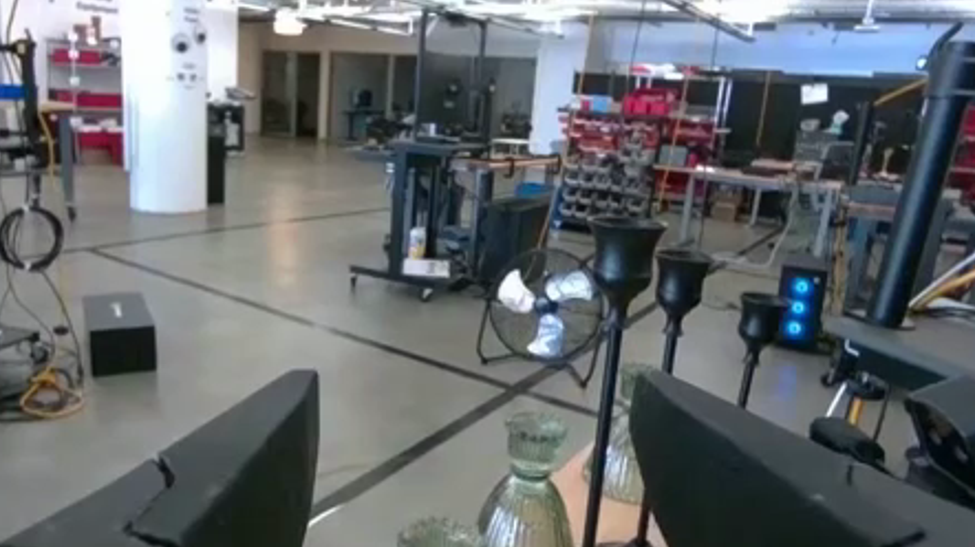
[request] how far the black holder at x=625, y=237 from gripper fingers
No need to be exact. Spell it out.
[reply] Twenty centimetres
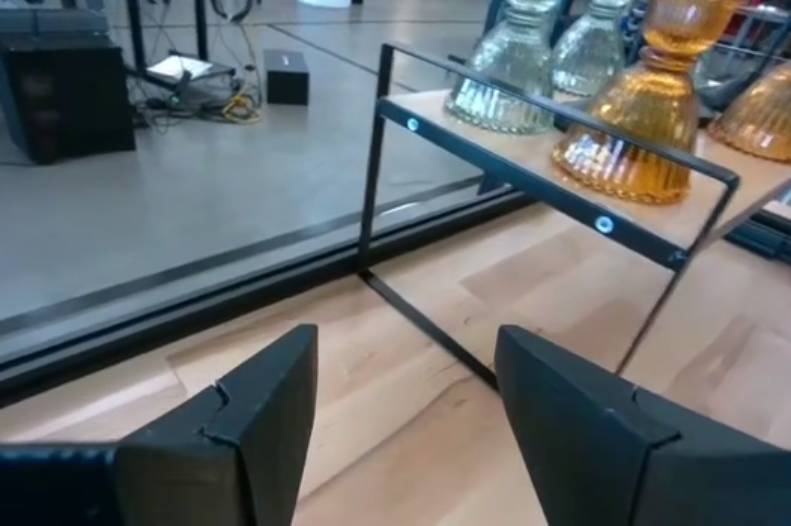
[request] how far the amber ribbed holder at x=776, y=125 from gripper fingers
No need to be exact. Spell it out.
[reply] Thirty-four centimetres
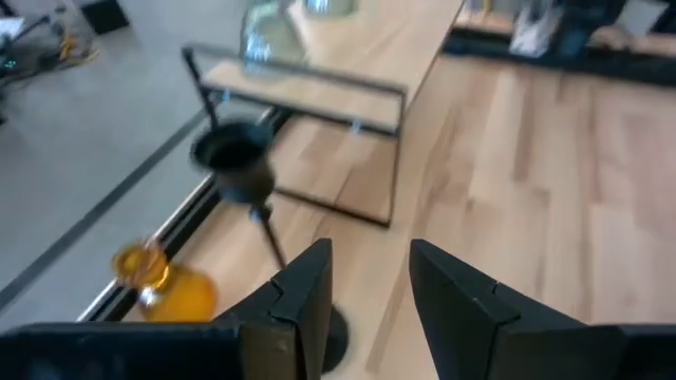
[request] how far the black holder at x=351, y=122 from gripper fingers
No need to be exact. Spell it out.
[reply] Nineteen centimetres
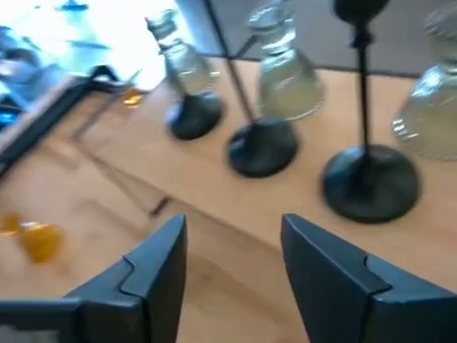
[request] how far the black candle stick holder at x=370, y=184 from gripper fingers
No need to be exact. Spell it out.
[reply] Fifteen centimetres
